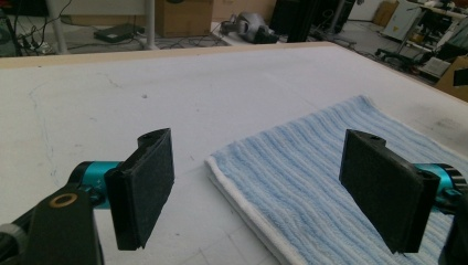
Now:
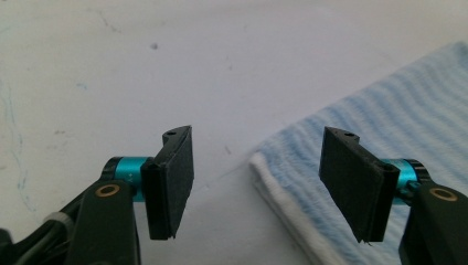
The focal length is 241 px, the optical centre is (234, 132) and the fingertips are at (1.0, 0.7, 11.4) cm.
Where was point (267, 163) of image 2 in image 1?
[216, 162]
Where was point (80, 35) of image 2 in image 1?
[92, 89]
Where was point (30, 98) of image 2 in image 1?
[58, 126]
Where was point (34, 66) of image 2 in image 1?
[61, 107]
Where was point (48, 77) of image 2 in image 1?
[70, 114]
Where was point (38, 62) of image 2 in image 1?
[63, 104]
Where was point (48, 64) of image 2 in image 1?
[70, 106]
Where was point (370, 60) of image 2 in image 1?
[297, 104]
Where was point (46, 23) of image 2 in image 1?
[69, 81]
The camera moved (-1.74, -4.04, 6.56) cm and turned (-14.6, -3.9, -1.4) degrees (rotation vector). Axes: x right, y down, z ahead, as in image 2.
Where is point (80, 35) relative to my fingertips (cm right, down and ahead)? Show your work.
Same point in image 1: (92, 89)
Lens distortion: small
With the camera's turn undone = (92, 89) rotated by (14.6, 3.9, 1.4) degrees = (105, 21)
Parallax in x = 105 − 80 = 25 px
Pixels from centre = 105 − 234 = -129 px
Depth = (focal length × move right − pixels from centre × move ahead) / parallax = (241 × (-1.74) − (-129) × 6.56) / 25 = (-419.34 − (-846.24)) / 25 = 426.9 / 25 = 17.1 cm
Right of the camera ≈ -11.1 cm
Down from the camera ≈ -7.0 cm
Offset = (right, down, depth) − fingertips = (-11.1, -7.0, 17.1) − (1.0, 0.7, 11.4) = (-12.1, -7.7, 5.7) cm
Between the fingers? no
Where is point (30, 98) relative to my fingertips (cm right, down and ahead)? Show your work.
Same point in image 1: (58, 126)
Lens distortion: small
With the camera's turn undone = (58, 126) rotated by (14.6, 3.9, 1.4) degrees = (76, 60)
Parallax in x = 76 − 30 = 46 px
Pixels from centre = 76 − 234 = -158 px
Depth = (focal length × move right − pixels from centre × move ahead) / parallax = (241 × (-1.74) − (-158) × 6.56) / 46 = (-419.34 − (-1036.48)) / 46 = 617.14 / 46 = 13.4 cm
Right of the camera ≈ -11.5 cm
Down from the camera ≈ -1.9 cm
Offset = (right, down, depth) − fingertips = (-11.5, -1.9, 13.4) − (1.0, 0.7, 11.4) = (-12.5, -2.6, 2.0) cm
Between the fingers? no
